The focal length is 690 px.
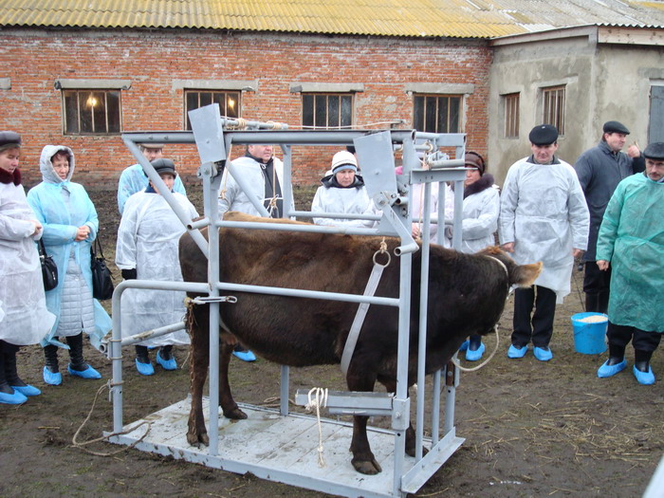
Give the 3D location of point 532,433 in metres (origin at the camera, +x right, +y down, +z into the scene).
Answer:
(1.26, 1.16, 4.33)

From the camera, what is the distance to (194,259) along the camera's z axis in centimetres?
409

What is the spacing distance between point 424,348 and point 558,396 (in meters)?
2.05

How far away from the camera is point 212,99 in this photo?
1391 cm

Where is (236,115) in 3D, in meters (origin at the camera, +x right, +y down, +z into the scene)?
(-1.93, -2.70, 13.92)

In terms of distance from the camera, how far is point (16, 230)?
15.0 ft

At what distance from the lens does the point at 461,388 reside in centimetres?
517

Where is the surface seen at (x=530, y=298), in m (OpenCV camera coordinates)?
(1.70, 0.42, 5.90)

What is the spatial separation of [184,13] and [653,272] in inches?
442

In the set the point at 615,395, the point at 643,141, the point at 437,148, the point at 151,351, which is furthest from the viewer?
the point at 643,141

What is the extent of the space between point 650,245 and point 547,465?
2.12 metres

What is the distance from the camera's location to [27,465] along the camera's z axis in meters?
3.85

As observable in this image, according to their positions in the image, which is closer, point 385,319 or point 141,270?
point 385,319

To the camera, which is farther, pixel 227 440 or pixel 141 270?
pixel 141 270

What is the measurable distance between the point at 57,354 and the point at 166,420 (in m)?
1.76

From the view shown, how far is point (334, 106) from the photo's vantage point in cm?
1433

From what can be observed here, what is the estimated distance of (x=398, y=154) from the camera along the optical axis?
40.1 ft

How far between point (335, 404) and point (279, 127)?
1.89m

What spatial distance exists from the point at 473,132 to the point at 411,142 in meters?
12.2

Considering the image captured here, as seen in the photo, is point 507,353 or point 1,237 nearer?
point 1,237

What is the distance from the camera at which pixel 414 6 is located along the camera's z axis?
1541 cm

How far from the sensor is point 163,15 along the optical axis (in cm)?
1352

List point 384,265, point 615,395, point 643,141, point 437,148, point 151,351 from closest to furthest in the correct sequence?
point 384,265, point 437,148, point 615,395, point 151,351, point 643,141
